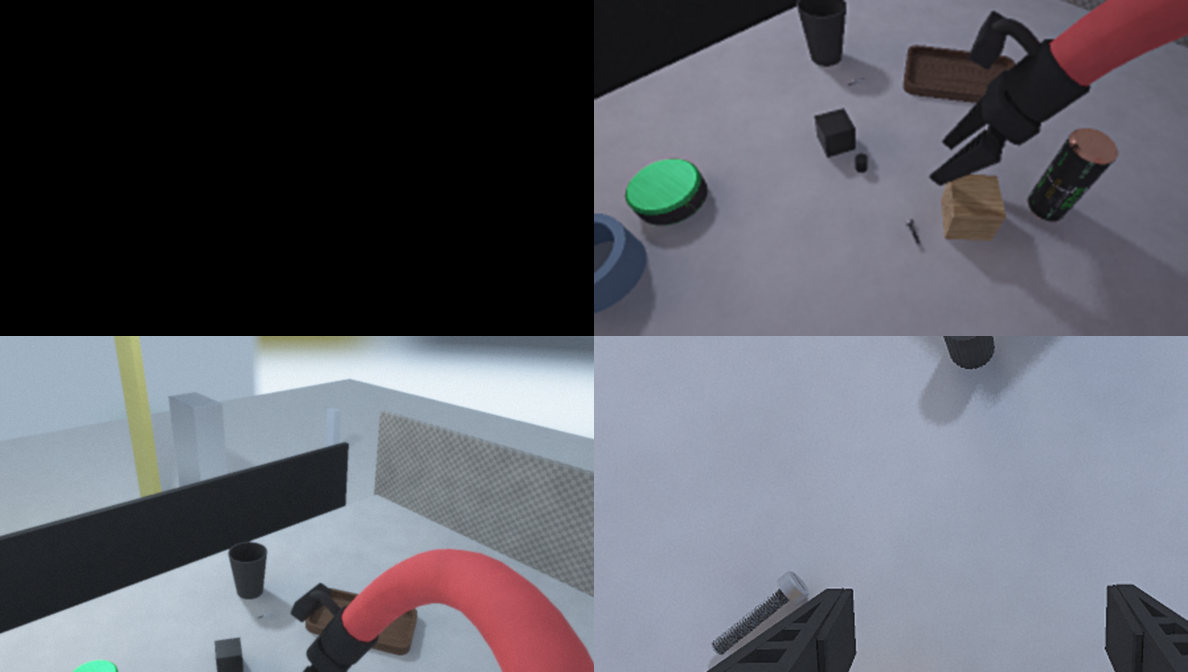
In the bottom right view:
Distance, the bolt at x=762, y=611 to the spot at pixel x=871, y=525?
47 mm.
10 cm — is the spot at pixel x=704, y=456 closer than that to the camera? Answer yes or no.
No.
